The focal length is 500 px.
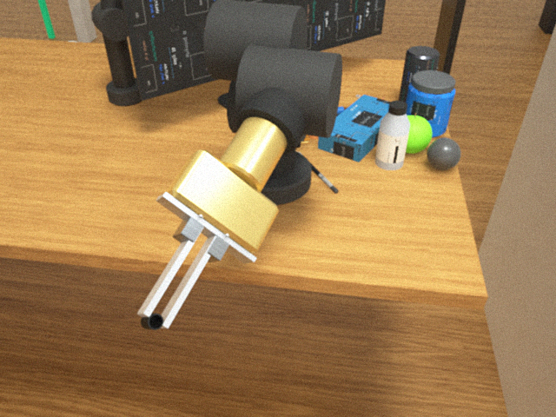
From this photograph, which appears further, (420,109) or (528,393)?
(528,393)

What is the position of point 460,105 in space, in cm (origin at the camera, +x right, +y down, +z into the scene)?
(94.7, -53.6, 258.0)

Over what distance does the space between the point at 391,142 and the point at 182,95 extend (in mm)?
507

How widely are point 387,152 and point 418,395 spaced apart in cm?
74.9

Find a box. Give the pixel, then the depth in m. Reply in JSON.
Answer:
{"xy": [356, 129], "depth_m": 0.915}

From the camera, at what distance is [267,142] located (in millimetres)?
540

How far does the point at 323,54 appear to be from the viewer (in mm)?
571

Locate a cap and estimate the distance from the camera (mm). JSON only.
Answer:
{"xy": [152, 321], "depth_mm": 478}

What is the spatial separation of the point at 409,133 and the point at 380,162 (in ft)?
0.237

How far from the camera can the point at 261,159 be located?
0.532 metres

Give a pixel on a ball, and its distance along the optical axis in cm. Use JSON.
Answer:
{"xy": [443, 154], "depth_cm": 83.7}

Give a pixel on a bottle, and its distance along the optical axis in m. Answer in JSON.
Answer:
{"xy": [393, 137], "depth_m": 0.835}

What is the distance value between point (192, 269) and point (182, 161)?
0.438 metres

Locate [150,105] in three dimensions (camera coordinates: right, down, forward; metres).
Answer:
(-0.274, -0.222, 1.073)

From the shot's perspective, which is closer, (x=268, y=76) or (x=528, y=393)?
(x=268, y=76)

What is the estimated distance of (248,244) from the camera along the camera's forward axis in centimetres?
51.7

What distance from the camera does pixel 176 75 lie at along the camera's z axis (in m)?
0.907

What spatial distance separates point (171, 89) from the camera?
3.008ft

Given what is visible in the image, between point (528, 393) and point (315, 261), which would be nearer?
point (315, 261)

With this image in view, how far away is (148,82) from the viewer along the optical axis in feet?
2.894

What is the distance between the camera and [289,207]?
2.605 ft
